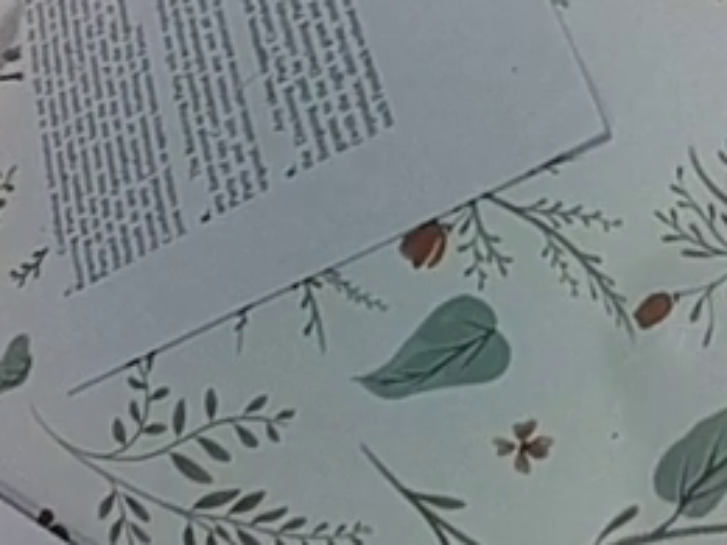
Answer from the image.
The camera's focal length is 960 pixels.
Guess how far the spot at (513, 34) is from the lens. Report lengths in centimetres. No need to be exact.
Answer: I'd say 21 cm.
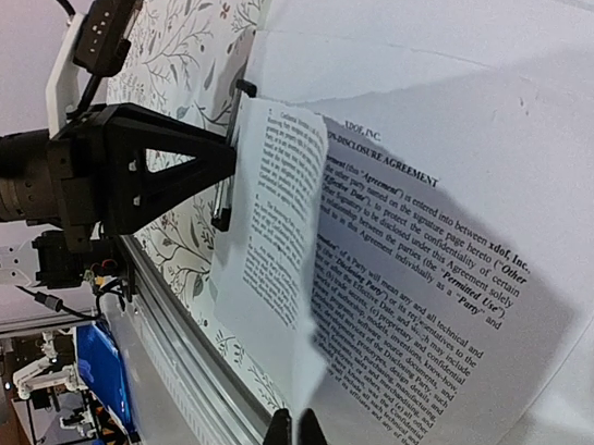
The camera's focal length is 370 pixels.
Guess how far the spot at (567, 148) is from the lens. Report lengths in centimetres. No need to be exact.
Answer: I'd say 9 cm.
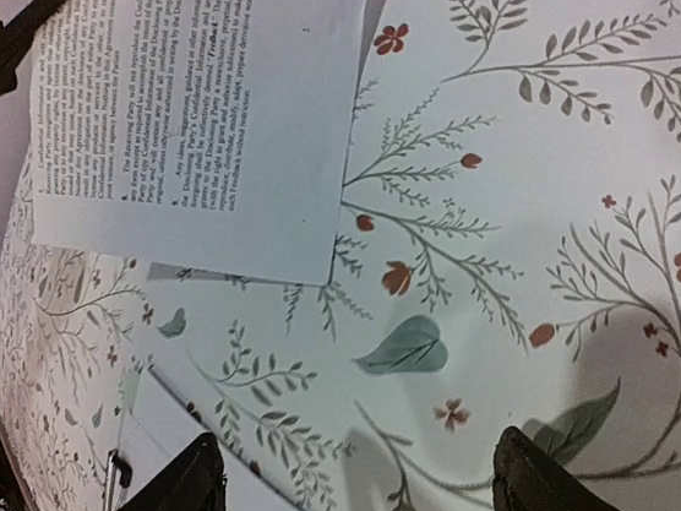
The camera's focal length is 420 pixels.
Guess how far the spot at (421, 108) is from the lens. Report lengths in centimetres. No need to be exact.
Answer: I'd say 15 cm.
